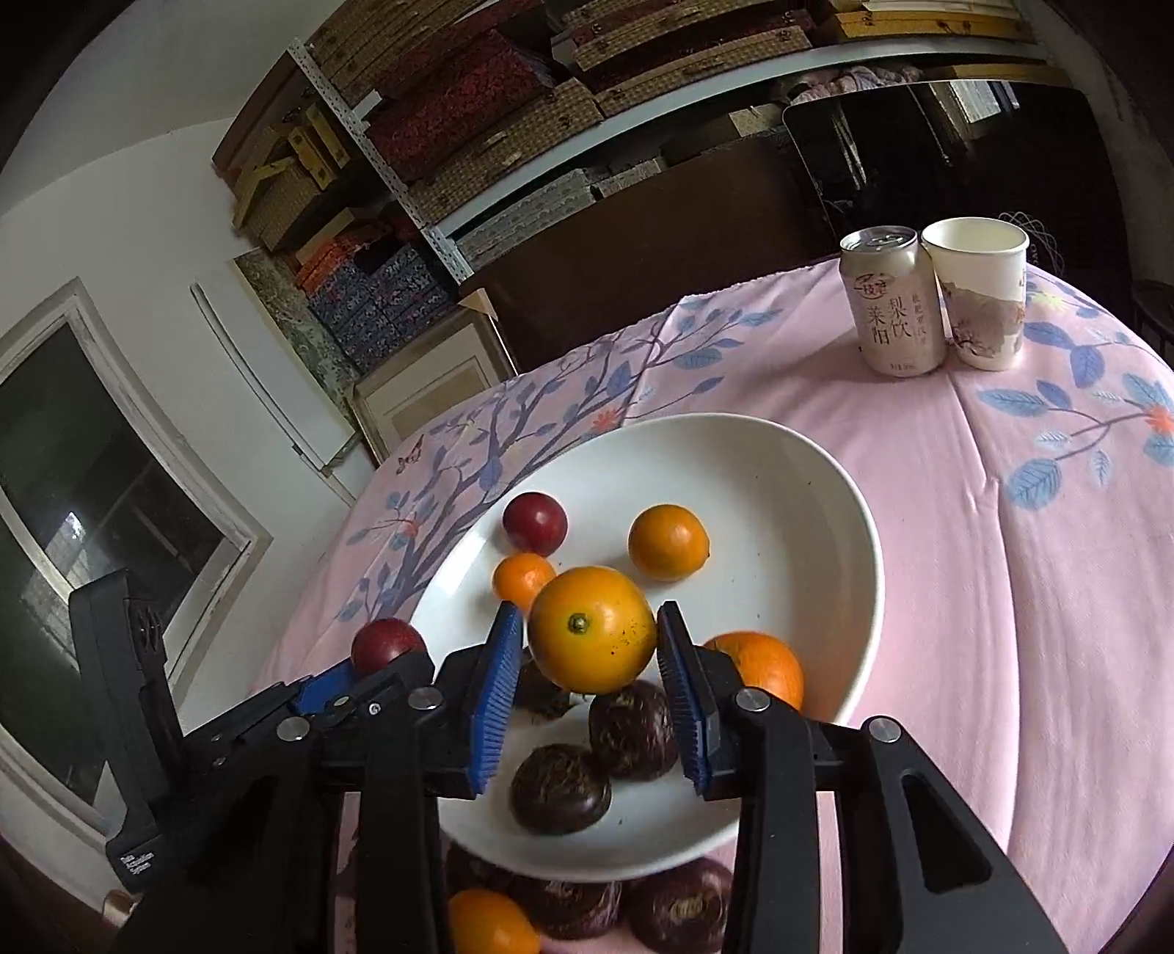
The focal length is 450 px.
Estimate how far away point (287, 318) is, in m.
1.201
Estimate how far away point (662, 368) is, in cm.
39.4
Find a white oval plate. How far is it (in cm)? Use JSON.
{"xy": [792, 568], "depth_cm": 18.8}
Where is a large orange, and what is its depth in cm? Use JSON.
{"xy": [588, 627], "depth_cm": 10.5}
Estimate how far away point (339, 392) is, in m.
1.387
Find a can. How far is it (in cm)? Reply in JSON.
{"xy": [886, 269], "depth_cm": 19.3}
